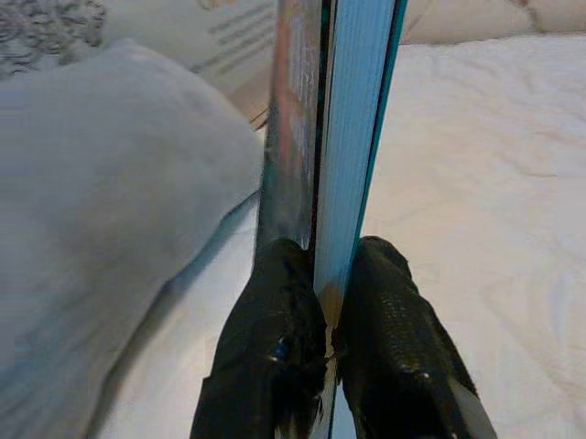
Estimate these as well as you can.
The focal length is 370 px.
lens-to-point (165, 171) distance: 31.3 cm.
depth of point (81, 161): 26.5 cm.
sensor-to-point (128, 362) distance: 29.6 cm.
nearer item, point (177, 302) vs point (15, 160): Point (15, 160).
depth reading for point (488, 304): 31.0 cm.
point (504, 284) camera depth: 32.5 cm.
